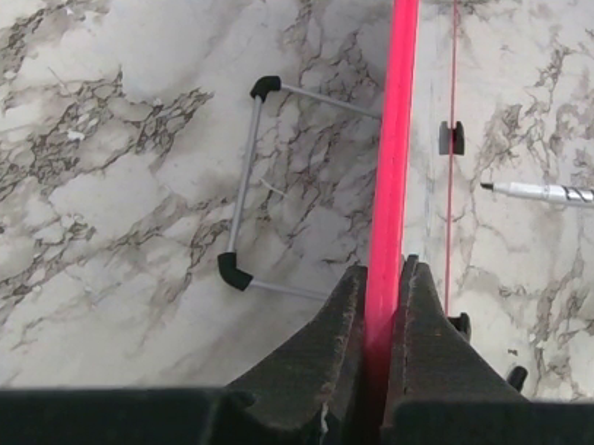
What's the z-distance of the marker seen at (565, 196) from the camera? Tell me briefly.
12.5 in or so.
What's the z-distance of the spot at pixel (110, 261) from the camera? Tell me briefly.
14.3 in or so.
What's the z-distance of the spot at pixel (209, 329) from the camera? Tell me briefly.
14.6 in or so.
What's the z-distance of the spot at pixel (324, 171) from the camera? Tell me briefly.
17.5 in or so.
What's the z-distance of the spot at pixel (108, 308) from the camera? Tell me briefly.
13.9 in or so.
